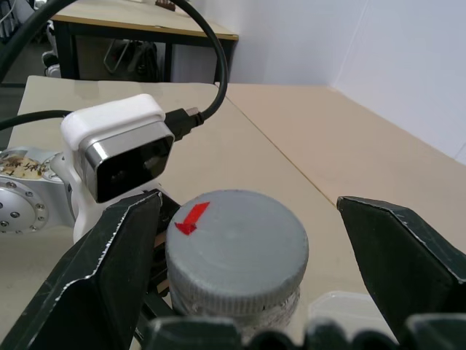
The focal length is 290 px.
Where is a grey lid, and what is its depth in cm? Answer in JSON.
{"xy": [242, 262], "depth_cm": 8.0}
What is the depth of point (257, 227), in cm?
9.0
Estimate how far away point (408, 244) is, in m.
0.068
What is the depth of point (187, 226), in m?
0.088
